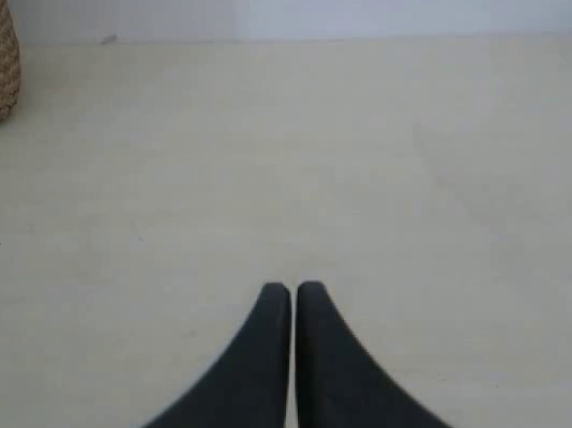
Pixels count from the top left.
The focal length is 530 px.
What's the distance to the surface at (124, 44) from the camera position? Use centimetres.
64.5 centimetres
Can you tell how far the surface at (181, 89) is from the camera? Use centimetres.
54.5 centimetres
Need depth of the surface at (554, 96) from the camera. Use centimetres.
49.6 centimetres
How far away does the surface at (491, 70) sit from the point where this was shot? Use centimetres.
54.6 centimetres
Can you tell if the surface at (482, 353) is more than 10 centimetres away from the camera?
yes
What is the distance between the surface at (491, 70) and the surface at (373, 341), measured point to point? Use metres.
0.375 metres
